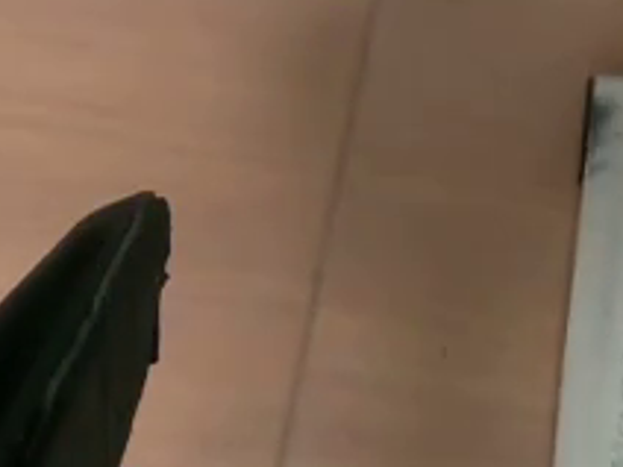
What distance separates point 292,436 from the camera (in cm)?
26.2

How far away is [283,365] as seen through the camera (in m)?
0.268

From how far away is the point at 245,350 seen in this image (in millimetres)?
271

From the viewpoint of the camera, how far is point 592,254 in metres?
0.253

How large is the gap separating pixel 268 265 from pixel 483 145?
7.1 cm

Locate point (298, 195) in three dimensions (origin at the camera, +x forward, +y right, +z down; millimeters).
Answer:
(281, -3, -11)

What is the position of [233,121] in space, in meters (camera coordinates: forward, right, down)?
(0.291, -0.022, -0.033)

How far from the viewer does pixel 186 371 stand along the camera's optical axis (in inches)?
10.70

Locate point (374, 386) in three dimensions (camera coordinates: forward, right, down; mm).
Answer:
(262, 18, 42)

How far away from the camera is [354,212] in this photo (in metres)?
0.277

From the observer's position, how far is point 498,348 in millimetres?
260

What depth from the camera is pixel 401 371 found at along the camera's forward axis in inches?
10.32

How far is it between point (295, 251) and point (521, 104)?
0.079m

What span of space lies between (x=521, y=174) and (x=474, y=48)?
0.043 metres

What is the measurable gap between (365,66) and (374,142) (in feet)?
0.081

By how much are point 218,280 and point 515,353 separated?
0.281 ft

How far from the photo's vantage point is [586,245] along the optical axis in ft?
0.836

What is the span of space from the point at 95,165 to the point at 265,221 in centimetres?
5.4
